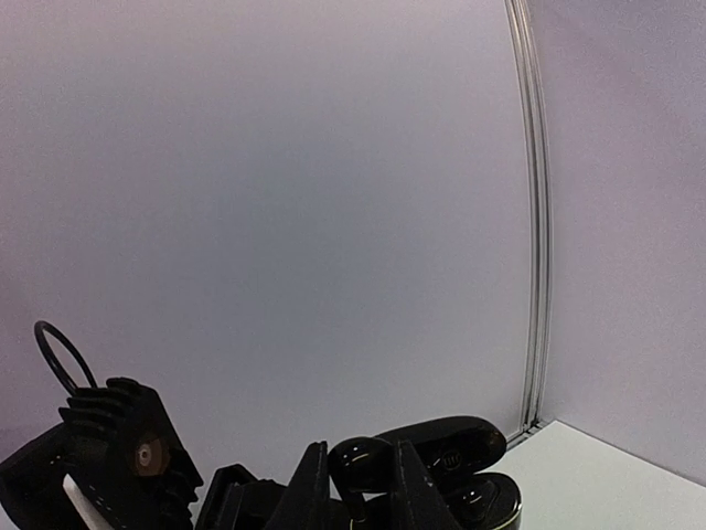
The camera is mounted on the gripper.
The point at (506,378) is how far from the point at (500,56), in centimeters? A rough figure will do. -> 61
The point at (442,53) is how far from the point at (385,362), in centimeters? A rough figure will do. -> 49
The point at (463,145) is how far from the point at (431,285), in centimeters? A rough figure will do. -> 23
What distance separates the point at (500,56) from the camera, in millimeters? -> 579
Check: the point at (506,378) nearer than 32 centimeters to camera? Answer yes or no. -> No
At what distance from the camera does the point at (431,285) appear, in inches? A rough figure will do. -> 22
